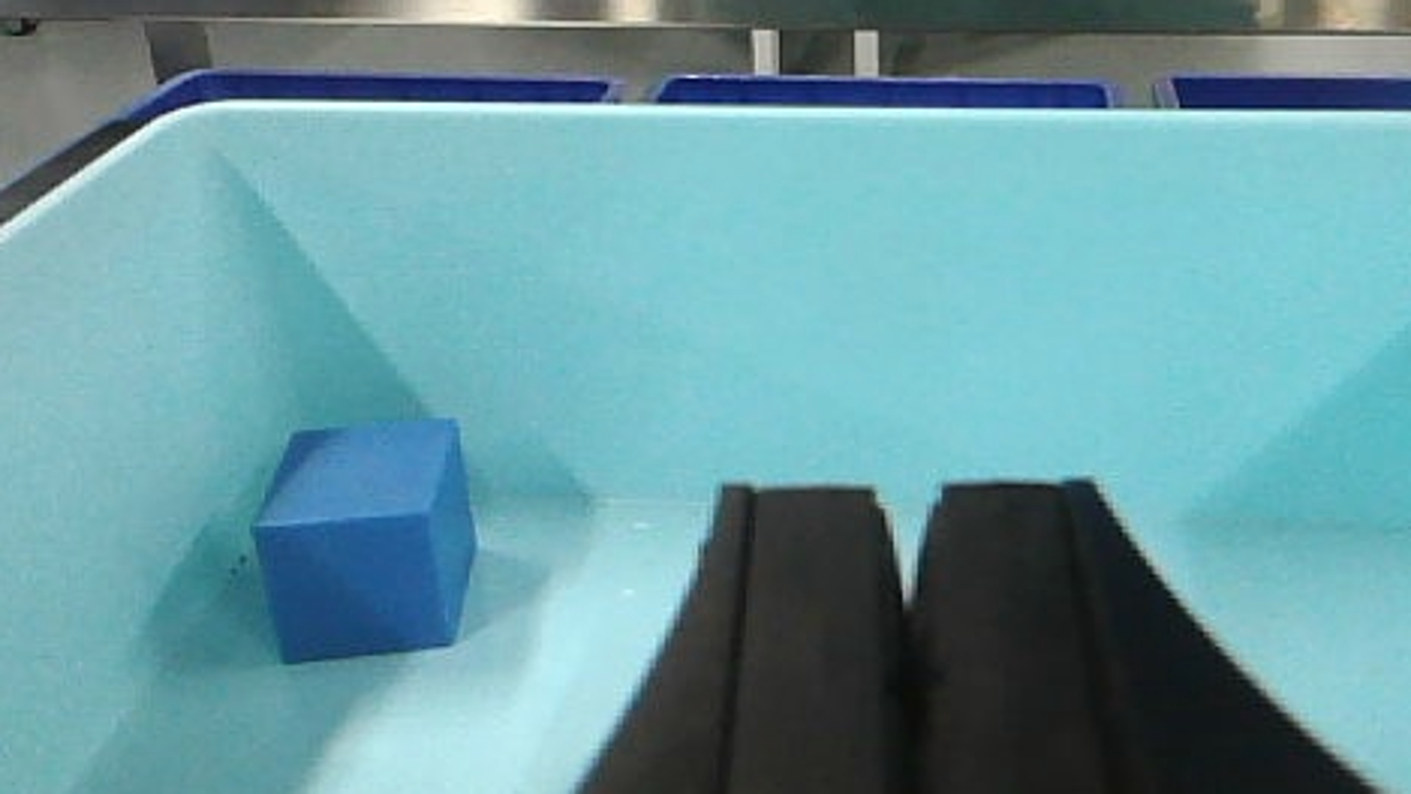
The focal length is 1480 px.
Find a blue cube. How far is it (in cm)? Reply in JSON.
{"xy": [362, 539], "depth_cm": 30.2}
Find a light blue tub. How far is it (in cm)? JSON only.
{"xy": [846, 230], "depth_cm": 33.1}
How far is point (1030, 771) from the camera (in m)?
0.07
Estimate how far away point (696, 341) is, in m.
0.35
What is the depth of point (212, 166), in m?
0.33
